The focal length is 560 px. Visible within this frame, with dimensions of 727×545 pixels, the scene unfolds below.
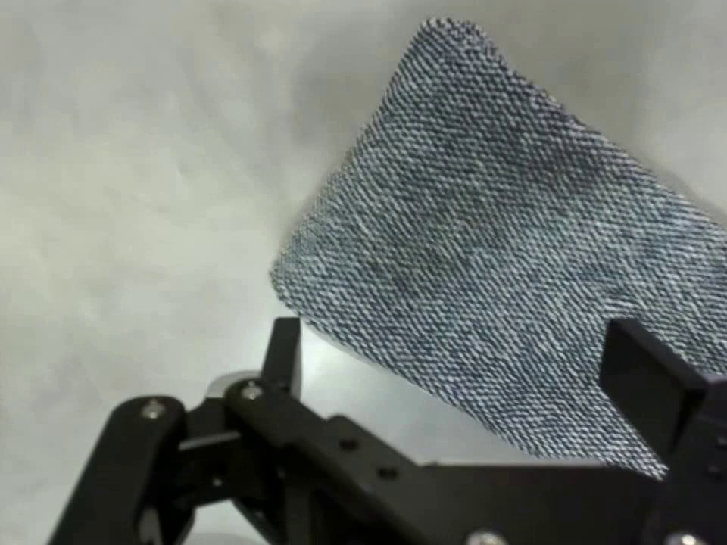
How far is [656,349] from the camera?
13.8cm

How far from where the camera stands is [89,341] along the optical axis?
312 millimetres

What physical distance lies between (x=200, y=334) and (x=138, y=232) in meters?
0.07

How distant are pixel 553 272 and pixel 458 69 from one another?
0.360ft

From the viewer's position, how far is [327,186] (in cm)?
27.9

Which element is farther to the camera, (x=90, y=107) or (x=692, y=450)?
(x=90, y=107)

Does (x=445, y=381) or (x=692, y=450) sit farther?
(x=445, y=381)

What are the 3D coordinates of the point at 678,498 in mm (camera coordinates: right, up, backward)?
(44, -32, -78)

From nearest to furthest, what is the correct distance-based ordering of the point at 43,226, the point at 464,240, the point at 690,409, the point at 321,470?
the point at 321,470 → the point at 690,409 → the point at 464,240 → the point at 43,226

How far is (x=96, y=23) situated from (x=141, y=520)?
0.903ft

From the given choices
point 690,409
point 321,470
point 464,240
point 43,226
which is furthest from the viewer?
point 43,226

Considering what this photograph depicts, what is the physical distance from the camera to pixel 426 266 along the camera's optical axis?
280 millimetres

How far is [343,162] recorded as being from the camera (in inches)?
11.04

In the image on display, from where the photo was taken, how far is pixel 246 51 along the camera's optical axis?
0.919 ft

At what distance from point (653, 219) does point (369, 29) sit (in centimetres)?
16.9

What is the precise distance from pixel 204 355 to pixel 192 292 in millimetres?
37

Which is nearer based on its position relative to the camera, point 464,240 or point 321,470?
point 321,470

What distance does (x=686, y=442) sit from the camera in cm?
9.4

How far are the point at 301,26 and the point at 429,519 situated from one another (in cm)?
26.0

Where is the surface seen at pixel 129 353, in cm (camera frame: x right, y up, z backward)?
(-13.3, -4.6, -31.4)

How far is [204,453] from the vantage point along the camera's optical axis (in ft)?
0.36

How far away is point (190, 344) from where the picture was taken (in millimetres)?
312

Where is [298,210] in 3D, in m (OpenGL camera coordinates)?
(-0.035, 0.033, -0.296)
